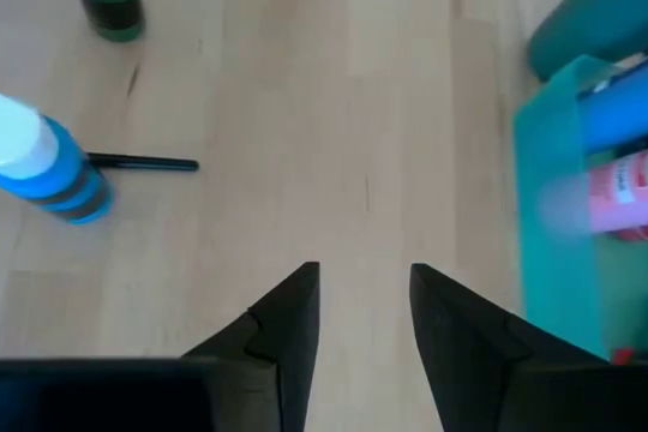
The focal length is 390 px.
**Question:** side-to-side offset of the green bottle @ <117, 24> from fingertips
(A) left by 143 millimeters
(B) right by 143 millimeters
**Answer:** (A) left by 143 millimeters

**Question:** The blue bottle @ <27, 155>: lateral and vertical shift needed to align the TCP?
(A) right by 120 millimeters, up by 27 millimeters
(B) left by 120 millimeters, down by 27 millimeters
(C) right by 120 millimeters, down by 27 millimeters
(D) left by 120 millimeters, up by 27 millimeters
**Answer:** (D) left by 120 millimeters, up by 27 millimeters

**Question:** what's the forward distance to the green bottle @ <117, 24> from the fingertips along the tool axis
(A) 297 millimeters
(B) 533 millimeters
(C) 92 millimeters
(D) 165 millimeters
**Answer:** (D) 165 millimeters

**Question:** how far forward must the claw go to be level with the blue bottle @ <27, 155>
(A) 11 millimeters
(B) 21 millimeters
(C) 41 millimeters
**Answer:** (C) 41 millimeters

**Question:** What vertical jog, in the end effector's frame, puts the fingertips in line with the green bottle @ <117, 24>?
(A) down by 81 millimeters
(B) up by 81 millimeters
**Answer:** (B) up by 81 millimeters

